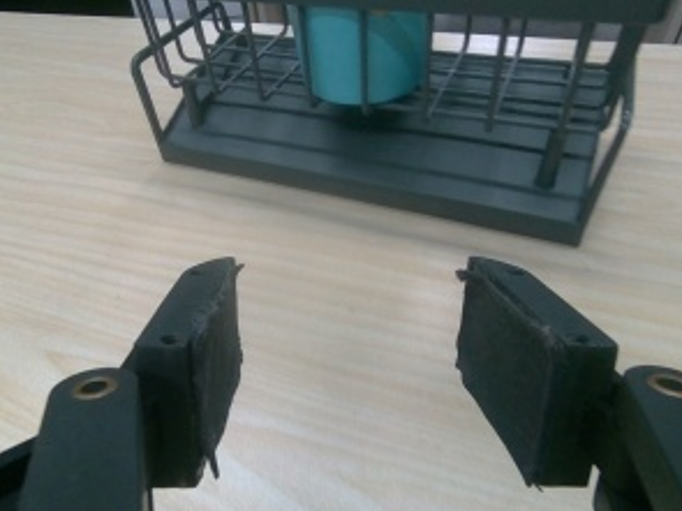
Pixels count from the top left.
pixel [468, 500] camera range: 6.2 inches
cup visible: yes
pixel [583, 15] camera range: 6.7 inches
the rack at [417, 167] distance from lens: 9.8 inches
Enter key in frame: no
